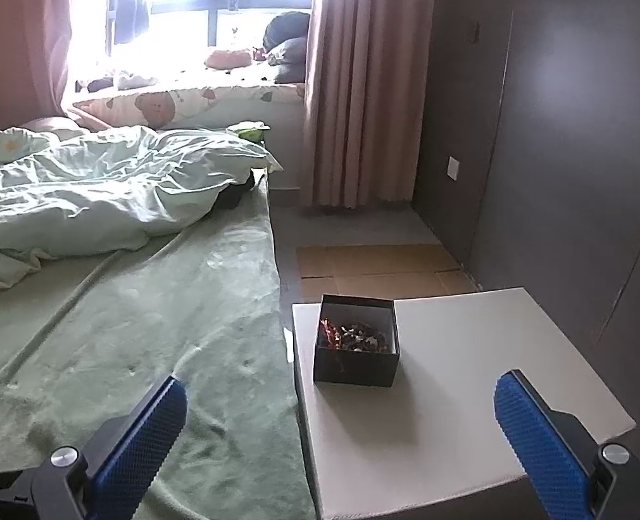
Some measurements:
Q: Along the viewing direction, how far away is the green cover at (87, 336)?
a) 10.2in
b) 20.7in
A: b
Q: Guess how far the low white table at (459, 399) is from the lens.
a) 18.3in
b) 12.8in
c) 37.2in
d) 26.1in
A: a
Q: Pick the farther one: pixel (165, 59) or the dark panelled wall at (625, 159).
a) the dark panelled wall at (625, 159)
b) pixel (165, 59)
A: b
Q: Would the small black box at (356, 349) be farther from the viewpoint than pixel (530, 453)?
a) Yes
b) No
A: a
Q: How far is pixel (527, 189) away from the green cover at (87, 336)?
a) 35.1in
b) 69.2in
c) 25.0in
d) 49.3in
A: d
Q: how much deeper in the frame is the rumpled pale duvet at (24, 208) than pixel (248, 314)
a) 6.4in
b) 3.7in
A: b
